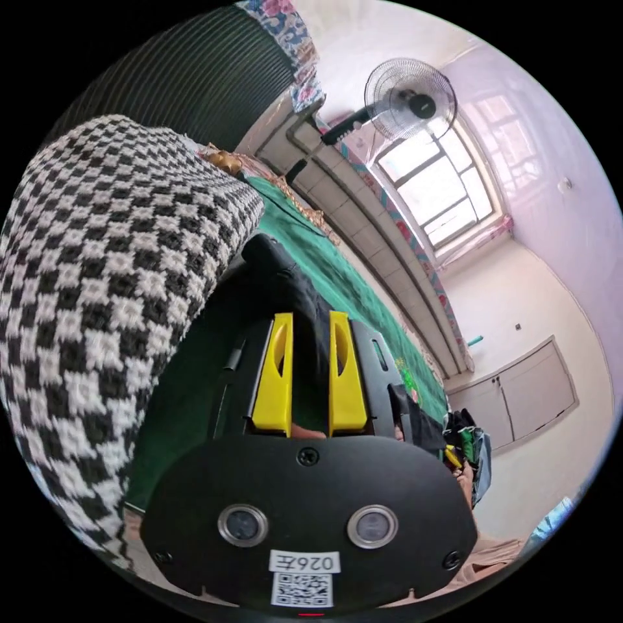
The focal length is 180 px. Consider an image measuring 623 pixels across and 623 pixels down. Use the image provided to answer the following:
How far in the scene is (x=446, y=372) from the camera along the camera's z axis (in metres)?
2.617

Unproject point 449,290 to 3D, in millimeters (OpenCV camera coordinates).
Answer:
(3032, -582, 3382)

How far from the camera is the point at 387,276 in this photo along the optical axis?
1.714 metres

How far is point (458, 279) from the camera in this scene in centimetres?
331.7

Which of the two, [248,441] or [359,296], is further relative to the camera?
[359,296]

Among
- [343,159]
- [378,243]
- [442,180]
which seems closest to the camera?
[343,159]

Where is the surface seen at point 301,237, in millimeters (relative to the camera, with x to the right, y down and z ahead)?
(-42, -286, 624)

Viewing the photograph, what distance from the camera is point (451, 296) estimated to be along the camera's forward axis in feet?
10.725

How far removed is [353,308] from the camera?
70.2 cm

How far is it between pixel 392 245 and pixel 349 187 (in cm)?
63.5

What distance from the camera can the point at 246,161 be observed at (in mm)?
647

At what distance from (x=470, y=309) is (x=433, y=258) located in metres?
1.364

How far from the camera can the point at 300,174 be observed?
120.9cm

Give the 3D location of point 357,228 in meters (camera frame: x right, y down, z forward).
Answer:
(0.390, -0.762, 1.456)

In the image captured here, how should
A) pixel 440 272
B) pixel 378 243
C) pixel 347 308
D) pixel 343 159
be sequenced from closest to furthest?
pixel 347 308 < pixel 343 159 < pixel 378 243 < pixel 440 272

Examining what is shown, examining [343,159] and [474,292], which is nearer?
[343,159]

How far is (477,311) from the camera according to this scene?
2702 millimetres

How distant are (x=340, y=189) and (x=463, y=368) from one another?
333.8 centimetres

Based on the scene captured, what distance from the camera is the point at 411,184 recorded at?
2.669m

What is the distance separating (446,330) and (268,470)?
2.634 meters

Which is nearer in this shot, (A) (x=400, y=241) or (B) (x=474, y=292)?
(A) (x=400, y=241)

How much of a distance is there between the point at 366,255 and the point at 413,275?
521 mm

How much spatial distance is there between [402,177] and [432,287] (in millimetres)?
2571
